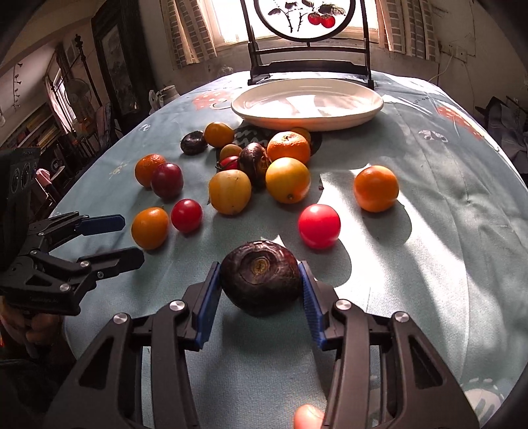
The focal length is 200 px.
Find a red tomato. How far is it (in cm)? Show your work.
Position in the image: (319, 222)
Edge pixels: (319, 204), (319, 248)
Size in the image = 248 - 204 = 44 px
Real size ≈ 3.0 cm
Depth = focal length · real size / size in the image = 200 · 3.0 / 44 = 13.6 cm
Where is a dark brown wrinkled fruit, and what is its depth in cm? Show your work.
Position in the image: (261, 280)
Edge pixels: (226, 295), (296, 260)
Size in the image = √((296 - 226)² + (295 - 260)²) = 78 px
Real size ≈ 4.3 cm
Depth = focal length · real size / size in the image = 200 · 4.3 / 78 = 11.0 cm
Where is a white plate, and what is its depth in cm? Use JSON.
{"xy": [314, 105], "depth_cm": 31.5}
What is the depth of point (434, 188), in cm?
15.1
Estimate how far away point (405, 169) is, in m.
0.175
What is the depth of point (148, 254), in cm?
16.5
